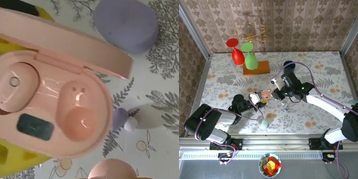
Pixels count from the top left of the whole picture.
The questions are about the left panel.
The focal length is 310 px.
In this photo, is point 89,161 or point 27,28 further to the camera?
point 89,161

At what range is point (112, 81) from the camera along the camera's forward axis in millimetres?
280

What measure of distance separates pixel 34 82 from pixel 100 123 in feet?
0.105

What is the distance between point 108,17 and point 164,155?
0.125 m

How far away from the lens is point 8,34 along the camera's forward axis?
0.335 feet

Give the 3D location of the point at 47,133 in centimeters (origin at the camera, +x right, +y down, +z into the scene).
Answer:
(-1.7, 1.8, 13.2)

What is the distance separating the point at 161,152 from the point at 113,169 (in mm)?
172

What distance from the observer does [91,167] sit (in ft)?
0.870

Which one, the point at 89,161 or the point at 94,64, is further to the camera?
the point at 89,161

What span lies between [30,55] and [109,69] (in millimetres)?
45

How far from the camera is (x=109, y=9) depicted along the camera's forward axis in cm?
27.0

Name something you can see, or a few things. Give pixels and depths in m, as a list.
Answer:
- open pink case (46, 101): 0.132 m
- lilac earbud (122, 119): 0.254 m
- closed purple case (126, 22): 0.261 m

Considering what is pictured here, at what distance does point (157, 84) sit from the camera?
0.266 m

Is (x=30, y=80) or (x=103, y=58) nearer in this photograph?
(x=103, y=58)

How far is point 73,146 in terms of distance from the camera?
0.430 ft

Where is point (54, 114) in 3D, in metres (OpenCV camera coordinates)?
(-0.014, 0.010, 0.132)

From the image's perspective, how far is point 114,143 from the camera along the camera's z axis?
264 millimetres

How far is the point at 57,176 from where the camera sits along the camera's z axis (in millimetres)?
272
